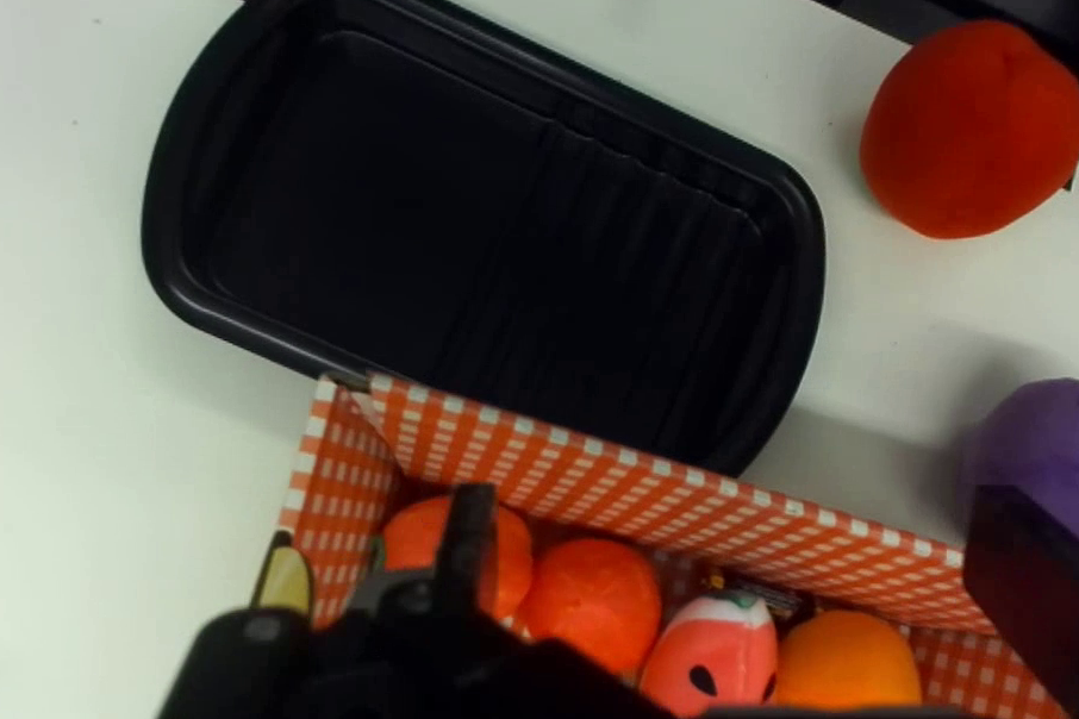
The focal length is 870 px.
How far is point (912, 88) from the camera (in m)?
0.333
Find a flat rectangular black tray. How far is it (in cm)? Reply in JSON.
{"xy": [388, 207], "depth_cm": 34.8}
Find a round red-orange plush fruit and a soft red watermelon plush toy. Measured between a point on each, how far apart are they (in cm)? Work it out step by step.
Round red-orange plush fruit: pixel (594, 600), depth ≈ 30.0 cm
Soft red watermelon plush toy: pixel (716, 650), depth ≈ 29.5 cm
Gap in the image plane ≈ 4.4 cm
Depth gap = 30.0 − 29.5 = 0.5 cm
Straight-line distance = √(gap in the image plane² + depth gap²) = √(4.4² + 0.5²) = 4.4 cm
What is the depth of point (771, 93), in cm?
37.8
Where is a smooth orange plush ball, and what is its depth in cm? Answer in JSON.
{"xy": [852, 664], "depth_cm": 31.5}
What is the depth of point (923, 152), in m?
0.331
